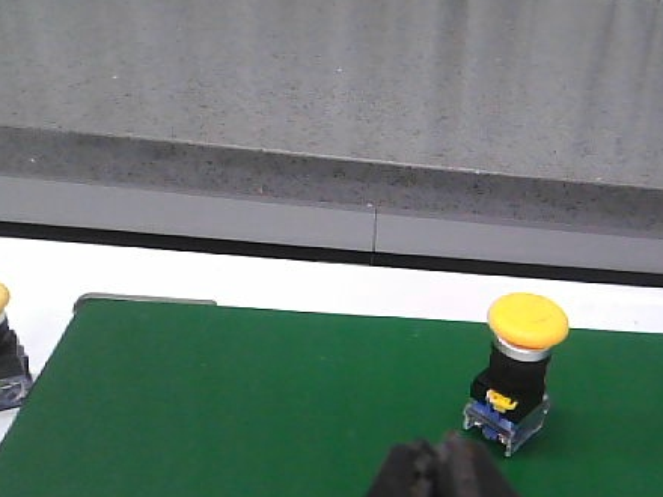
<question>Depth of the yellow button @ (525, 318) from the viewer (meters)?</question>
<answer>Around 0.336 meters.</answer>
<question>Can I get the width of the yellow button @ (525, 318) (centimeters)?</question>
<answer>Around 3.6 centimeters.</answer>
